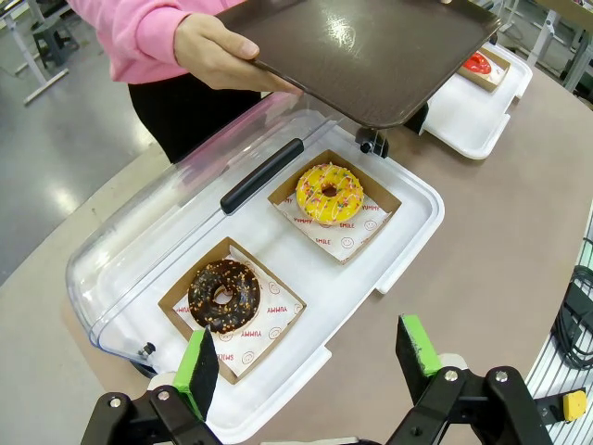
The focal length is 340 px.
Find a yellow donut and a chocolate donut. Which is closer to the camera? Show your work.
Yellow donut: pixel (330, 195), depth ≈ 46.8 cm
Chocolate donut: pixel (227, 317), depth ≈ 38.4 cm
Depths: 38.4 < 46.8
Answer: chocolate donut
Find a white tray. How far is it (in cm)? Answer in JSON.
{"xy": [332, 287], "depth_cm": 43.1}
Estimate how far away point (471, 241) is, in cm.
46.2
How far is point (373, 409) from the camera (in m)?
0.36
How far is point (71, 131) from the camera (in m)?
1.88
